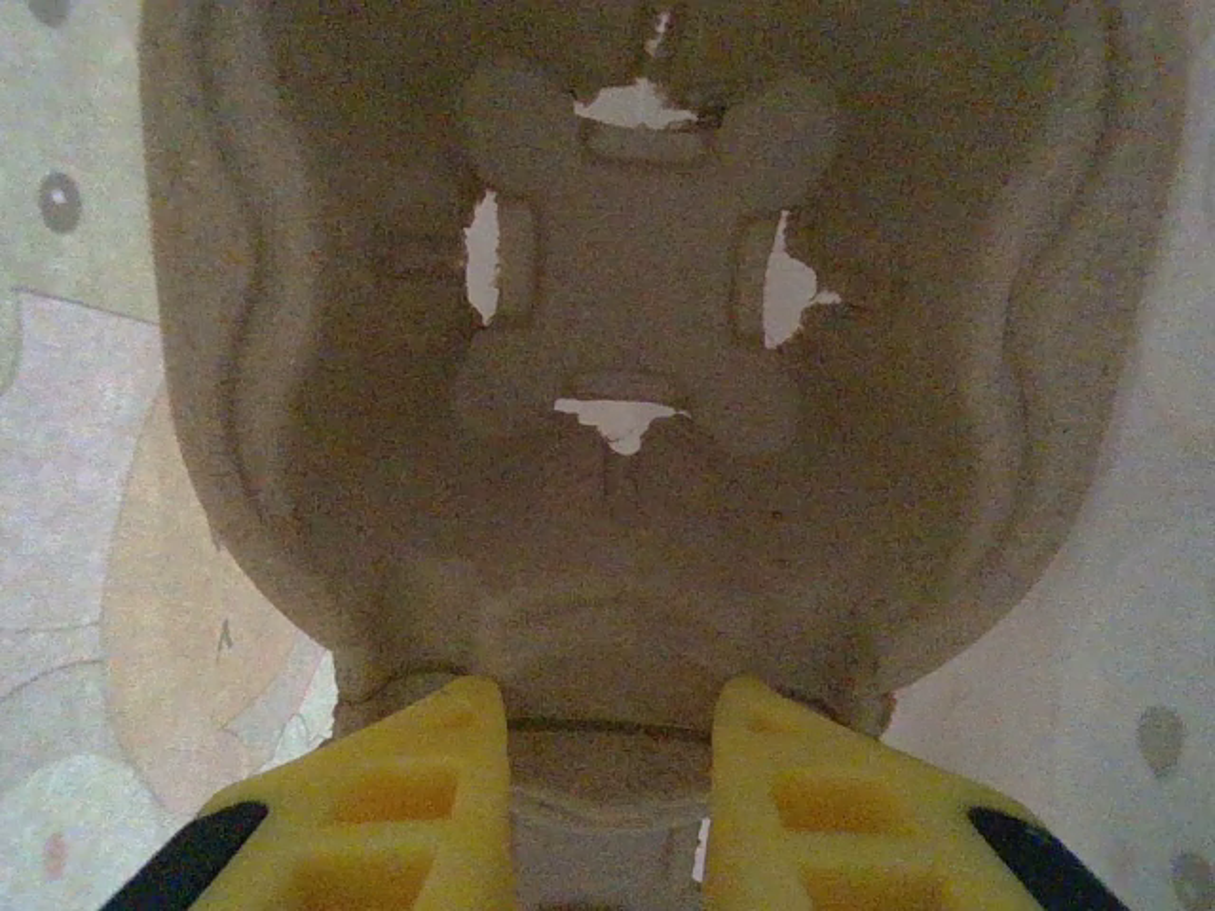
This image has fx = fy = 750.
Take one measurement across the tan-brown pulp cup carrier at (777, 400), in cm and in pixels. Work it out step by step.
Physical size ≈ 10.4 cm
Endpoints: (171, 400), (1113, 400)
Size in pixels = 1113 − 171 = 942 px
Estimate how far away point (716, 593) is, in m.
0.095
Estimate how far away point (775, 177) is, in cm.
11.3
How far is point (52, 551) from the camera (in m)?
0.211
